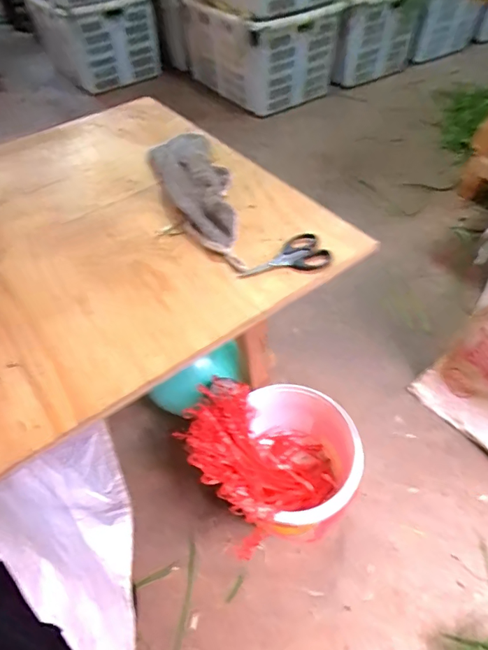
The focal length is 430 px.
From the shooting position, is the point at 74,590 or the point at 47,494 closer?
the point at 74,590

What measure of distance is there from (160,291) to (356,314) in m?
0.857

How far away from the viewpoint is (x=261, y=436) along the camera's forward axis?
0.923 meters

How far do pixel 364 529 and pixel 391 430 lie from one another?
0.746 feet

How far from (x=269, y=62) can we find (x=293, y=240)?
175.1 cm

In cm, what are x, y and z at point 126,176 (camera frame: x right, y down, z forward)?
(-19.1, -24.1, 70.0)

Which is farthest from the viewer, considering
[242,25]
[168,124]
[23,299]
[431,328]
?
[242,25]

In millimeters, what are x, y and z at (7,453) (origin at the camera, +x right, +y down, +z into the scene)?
(-214, 117, 390)

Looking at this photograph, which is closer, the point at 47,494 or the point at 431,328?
the point at 47,494

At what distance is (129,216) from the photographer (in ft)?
2.013

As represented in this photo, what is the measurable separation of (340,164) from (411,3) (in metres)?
1.251

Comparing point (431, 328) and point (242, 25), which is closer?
point (431, 328)

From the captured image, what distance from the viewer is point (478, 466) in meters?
0.901

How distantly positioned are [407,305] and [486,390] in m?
0.393

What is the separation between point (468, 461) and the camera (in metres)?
0.911

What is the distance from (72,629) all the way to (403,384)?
0.824 m

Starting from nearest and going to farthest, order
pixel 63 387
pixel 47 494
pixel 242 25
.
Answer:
pixel 63 387 < pixel 47 494 < pixel 242 25

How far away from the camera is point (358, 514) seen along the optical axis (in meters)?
0.824

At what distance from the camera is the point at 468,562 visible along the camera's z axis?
2.558 feet

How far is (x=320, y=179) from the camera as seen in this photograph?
1678 millimetres

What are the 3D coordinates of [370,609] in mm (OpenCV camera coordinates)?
(216, 486, 735)

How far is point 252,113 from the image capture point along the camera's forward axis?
2.106 metres

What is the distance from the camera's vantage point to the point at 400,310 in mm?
1235
